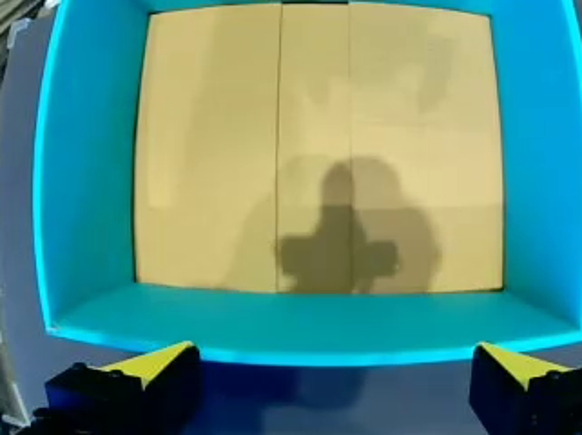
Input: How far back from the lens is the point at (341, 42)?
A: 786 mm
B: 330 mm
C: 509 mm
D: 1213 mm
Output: B
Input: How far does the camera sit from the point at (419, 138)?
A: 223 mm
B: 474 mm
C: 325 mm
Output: C
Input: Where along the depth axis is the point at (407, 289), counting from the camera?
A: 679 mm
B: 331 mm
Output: B
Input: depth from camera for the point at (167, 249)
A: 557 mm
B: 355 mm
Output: B
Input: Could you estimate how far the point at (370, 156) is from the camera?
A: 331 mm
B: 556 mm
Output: A
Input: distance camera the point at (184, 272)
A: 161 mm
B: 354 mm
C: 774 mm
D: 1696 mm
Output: B
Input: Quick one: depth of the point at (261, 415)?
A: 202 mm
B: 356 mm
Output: B
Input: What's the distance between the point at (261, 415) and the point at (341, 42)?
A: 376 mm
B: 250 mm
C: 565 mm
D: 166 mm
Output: A
